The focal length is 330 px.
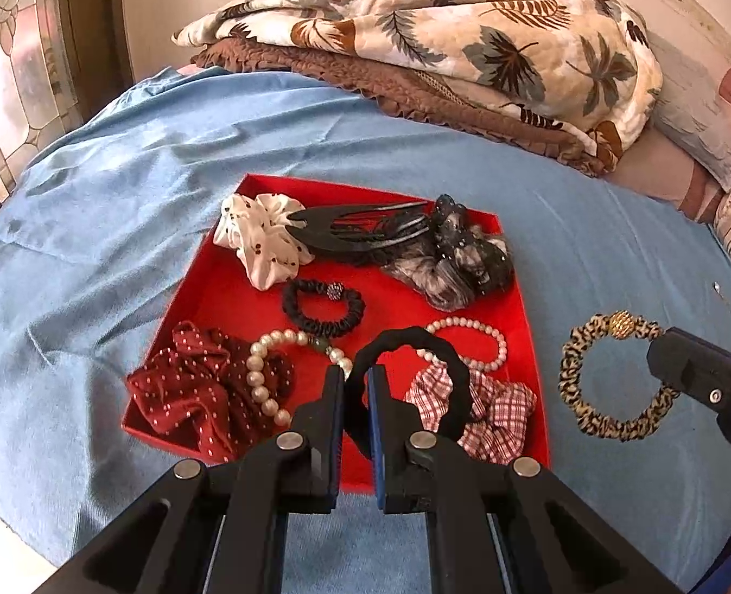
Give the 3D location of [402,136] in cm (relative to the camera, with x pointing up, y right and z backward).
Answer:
(21.9, 5.2, -41.6)

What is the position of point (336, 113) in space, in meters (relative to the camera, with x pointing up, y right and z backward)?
(0.277, -0.043, -0.446)

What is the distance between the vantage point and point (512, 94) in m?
0.418

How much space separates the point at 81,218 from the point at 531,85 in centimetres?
63.4

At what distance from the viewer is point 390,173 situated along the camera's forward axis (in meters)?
0.364

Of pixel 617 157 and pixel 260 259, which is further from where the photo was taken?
pixel 617 157

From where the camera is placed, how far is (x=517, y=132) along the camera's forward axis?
1.540 ft

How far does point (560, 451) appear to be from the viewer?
7.45 inches

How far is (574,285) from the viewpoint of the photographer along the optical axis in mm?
298

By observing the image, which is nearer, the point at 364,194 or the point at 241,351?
the point at 241,351

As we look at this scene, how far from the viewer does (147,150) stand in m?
0.310

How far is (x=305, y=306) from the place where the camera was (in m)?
0.234

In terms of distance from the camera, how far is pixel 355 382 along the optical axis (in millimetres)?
117

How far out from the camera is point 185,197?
0.289 m

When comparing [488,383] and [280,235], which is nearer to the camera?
[488,383]

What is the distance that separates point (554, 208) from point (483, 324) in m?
0.250

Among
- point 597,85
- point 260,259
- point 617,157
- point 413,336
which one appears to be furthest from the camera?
point 617,157

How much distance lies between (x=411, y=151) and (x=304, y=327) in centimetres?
30.7

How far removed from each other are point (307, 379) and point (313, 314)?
50 millimetres

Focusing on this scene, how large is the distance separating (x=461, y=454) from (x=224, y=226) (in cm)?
20.6

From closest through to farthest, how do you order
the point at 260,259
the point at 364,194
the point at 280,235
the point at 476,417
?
1. the point at 476,417
2. the point at 260,259
3. the point at 280,235
4. the point at 364,194

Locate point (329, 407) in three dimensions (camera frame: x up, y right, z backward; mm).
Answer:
(-33, -11, -96)

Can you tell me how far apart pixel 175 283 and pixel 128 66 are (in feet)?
3.425
